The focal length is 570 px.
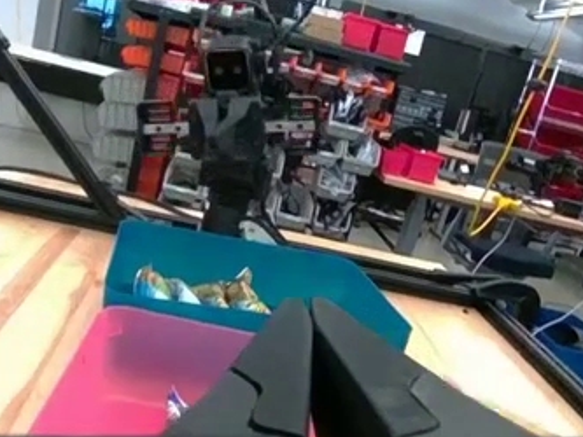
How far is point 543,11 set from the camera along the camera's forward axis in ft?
14.77

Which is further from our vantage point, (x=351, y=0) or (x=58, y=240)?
(x=351, y=0)

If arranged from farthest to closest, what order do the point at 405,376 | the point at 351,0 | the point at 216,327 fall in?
the point at 351,0, the point at 216,327, the point at 405,376

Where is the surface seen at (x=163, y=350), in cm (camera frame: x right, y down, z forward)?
(-8.8, 9.0, 38.0)

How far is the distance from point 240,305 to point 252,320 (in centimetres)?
10.9

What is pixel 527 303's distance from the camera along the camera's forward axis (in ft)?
2.56

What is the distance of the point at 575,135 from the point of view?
360.4 cm

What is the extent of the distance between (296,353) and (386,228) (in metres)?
3.21

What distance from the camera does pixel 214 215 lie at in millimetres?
707

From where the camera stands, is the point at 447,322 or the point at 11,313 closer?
the point at 11,313

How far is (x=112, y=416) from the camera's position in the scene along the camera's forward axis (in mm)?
364

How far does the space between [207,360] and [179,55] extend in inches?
81.74

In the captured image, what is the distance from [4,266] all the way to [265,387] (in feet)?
1.75

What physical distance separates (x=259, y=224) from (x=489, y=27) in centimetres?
433.0

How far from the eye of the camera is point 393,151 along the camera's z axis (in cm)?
227.4

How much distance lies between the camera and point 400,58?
84.04 inches

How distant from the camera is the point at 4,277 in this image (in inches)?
19.82

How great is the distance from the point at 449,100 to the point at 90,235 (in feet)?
11.09

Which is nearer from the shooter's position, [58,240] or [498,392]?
[498,392]

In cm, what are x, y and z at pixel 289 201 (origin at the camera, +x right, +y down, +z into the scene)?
(-1.3, -6.7, 231.1)

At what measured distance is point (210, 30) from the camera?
1.895ft

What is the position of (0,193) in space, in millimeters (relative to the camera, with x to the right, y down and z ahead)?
(-359, -31, 670)

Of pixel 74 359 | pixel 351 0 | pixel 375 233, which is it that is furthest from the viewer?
pixel 351 0
